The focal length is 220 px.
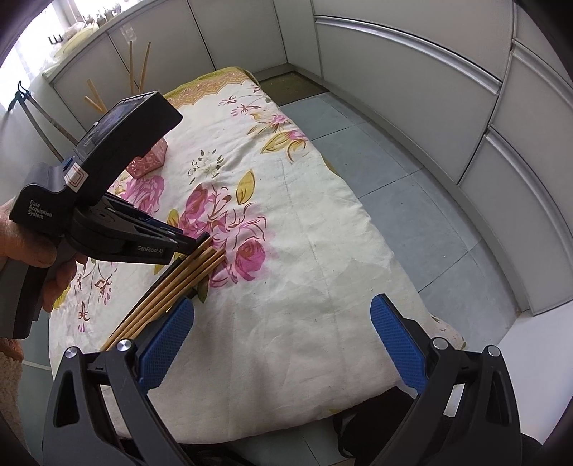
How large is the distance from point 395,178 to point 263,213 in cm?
53.4

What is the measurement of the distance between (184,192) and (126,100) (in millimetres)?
163

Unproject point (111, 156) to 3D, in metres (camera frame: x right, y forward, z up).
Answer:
(-0.095, 0.090, 0.045)

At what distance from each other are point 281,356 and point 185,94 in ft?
2.04

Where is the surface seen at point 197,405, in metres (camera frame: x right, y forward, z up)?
(-0.078, 0.148, -0.155)

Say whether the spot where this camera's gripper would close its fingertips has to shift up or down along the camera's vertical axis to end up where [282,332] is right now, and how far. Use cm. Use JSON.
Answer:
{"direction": "down", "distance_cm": 4.2}

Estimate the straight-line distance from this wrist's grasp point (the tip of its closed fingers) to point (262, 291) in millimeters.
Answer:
66

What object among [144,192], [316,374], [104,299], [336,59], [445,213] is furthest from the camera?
[336,59]

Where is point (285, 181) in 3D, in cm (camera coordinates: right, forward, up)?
(0.3, 24.3, 6.2)

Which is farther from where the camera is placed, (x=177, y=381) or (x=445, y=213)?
(x=445, y=213)

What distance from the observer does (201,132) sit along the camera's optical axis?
1.133 ft

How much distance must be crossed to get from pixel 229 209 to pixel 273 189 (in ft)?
0.18

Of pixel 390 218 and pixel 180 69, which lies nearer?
pixel 390 218

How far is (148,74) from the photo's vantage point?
0.72m

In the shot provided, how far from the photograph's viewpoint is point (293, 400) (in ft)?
0.46

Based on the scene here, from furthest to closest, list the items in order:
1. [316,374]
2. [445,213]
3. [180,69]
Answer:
[180,69], [445,213], [316,374]

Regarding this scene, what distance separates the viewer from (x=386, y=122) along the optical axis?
2.023 feet

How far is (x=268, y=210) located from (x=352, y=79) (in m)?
0.72

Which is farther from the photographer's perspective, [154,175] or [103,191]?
[154,175]

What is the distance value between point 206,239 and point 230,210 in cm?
4.2

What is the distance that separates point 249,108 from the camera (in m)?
0.35

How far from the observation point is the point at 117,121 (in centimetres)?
8.5

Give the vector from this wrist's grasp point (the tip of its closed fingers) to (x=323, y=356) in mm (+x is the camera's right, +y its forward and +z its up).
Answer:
(31, 24, -57)

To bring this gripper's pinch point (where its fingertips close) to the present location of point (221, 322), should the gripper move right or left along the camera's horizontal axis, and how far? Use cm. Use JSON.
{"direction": "left", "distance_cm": 5.6}

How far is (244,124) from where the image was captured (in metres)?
0.32

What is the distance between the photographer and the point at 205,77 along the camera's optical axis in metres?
0.49

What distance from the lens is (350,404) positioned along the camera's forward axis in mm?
134
